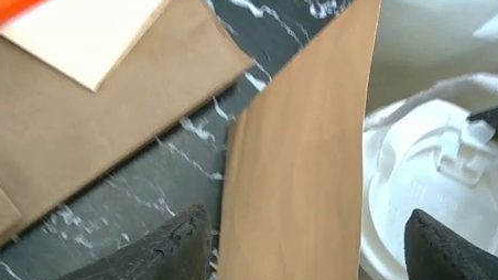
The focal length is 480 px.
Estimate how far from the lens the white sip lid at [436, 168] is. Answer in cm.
Looks like 20.1 centimeters.
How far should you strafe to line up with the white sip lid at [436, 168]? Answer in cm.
Best guess: 5.4 centimeters right.
